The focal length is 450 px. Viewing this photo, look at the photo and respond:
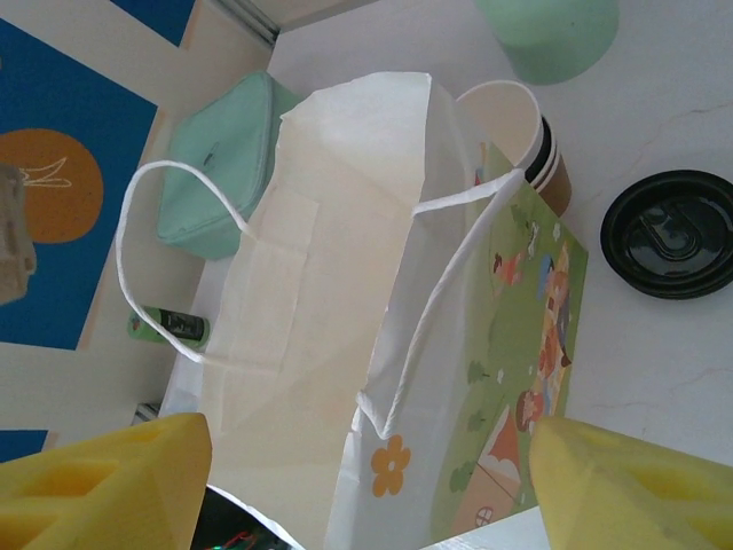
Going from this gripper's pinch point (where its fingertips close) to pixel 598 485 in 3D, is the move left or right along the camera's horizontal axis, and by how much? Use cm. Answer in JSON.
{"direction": "right", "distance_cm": 3.5}

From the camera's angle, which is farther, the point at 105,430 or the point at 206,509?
the point at 105,430

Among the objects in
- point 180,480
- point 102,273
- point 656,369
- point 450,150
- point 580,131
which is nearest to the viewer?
point 180,480

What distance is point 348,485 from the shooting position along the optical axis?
0.570ft

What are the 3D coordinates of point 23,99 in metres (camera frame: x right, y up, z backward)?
(-0.463, 0.239, -0.605)

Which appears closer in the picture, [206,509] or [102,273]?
[206,509]

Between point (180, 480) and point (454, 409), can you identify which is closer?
point (180, 480)

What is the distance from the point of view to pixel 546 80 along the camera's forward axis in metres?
0.452

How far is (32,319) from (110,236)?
0.525 feet

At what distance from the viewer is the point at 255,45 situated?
0.860 meters

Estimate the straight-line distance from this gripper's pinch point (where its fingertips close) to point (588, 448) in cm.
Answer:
4.1

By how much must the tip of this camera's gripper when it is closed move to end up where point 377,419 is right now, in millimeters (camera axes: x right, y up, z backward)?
(4, -23, -83)

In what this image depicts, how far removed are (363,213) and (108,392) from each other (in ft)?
2.137

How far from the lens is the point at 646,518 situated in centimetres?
5.8

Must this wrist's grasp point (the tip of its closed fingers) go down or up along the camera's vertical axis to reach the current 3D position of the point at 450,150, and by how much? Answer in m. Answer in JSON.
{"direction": "up", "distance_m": 0.089}

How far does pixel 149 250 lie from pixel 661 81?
73.3 cm

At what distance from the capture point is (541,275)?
29.3 centimetres

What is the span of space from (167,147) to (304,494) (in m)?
0.703

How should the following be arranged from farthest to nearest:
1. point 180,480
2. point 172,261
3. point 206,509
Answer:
1. point 172,261
2. point 206,509
3. point 180,480

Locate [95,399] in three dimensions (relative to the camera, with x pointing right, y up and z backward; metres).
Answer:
(-0.434, -0.201, -0.721)

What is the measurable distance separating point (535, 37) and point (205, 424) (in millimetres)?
435

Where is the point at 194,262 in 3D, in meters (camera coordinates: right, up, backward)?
(-0.304, 0.022, -0.803)

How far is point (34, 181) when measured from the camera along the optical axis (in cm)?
62.6

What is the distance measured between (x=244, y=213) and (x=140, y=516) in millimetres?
546

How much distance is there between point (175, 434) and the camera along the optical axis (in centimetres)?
8.0

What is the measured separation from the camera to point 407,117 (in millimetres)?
231

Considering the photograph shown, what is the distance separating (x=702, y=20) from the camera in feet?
1.260
